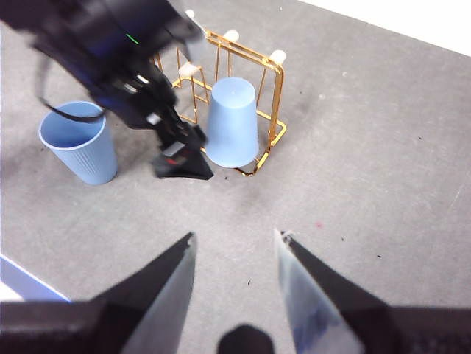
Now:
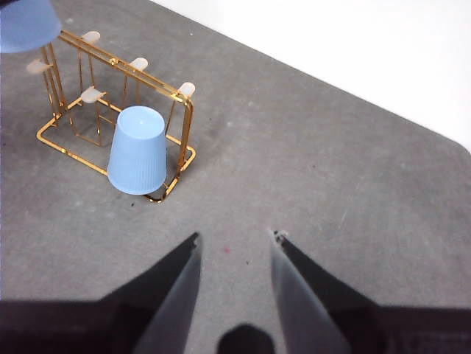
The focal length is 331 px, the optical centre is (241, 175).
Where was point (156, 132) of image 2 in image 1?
[246, 101]
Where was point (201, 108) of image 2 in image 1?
[291, 81]
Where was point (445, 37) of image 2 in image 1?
out of view
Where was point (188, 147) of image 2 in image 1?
[278, 122]
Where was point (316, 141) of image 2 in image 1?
[423, 110]
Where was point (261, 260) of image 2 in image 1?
[358, 237]
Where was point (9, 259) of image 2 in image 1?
[123, 223]
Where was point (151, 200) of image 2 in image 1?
[243, 173]
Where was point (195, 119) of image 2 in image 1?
[285, 93]
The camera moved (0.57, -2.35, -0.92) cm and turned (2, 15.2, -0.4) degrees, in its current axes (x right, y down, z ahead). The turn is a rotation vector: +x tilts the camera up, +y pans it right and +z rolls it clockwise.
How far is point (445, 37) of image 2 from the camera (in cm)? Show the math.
In image 1: out of view, so can't triangulate
Depth by eye ≈ 67.1 cm
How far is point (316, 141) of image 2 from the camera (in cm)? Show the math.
In image 1: (423, 110)
Lens distortion: small
Corrected for the turn = (423, 110) rotated by (-2, -15.2, 0.4) degrees = (321, 129)
Disparity in y = 129 - 141 = -12 px
Pixels from centre = 129 - 175 = -46 px
Depth = (focal length · move down - pixels from centre · move ahead) / disparity = (331 · (-2.35) - (-46) · (-0.92)) / (-12) = (-777.85 - 42.32) / (-12) = -820.17 / (-12) = 68.3 cm
